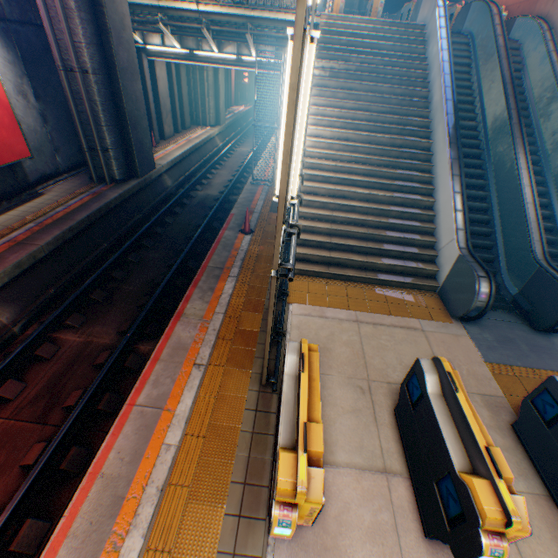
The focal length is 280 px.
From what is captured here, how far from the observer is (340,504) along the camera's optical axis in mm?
3660

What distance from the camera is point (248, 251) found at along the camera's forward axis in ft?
27.5

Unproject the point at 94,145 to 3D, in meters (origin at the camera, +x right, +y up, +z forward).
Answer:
(-7.23, 5.25, 10.94)

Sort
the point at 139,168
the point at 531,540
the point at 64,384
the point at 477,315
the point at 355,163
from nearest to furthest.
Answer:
1. the point at 531,540
2. the point at 64,384
3. the point at 477,315
4. the point at 355,163
5. the point at 139,168

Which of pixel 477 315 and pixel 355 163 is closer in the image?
pixel 477 315

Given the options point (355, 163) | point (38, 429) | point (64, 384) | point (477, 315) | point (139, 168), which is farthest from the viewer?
point (139, 168)

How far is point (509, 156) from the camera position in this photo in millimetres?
8133

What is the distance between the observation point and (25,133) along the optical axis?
970 cm

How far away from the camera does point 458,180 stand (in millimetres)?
7645

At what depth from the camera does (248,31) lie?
11.7 m

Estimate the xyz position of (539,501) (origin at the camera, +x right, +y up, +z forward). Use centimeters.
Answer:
(363, -310, 389)

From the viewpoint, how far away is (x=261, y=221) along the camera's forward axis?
10.1m

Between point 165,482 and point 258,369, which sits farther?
point 258,369

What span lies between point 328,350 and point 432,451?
7.95 ft

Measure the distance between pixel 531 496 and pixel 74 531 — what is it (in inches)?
236

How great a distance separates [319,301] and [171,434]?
4.13m

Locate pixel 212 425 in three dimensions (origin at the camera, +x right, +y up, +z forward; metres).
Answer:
(-1.03, -2.27, 4.33)

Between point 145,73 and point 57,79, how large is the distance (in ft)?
18.2

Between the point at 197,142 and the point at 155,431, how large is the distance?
734 inches

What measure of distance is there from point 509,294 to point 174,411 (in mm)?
8527

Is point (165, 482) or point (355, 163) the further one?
point (355, 163)

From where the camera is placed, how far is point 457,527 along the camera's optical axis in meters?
2.94

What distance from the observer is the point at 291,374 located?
12.6 feet
